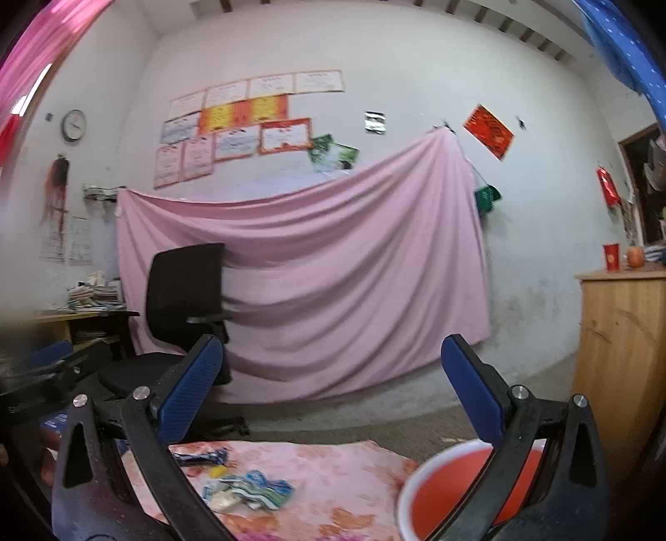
Distance of the spot at pixel (359, 75) from the lens? Measure in meters. A rough figure will do.
1.2
does the spot at pixel (403, 96) sit closer to the lens than the spot at pixel (121, 333) does
No
Estimate depth: the spot at pixel (423, 65). Measure in meters. A rough figure will do.
1.2
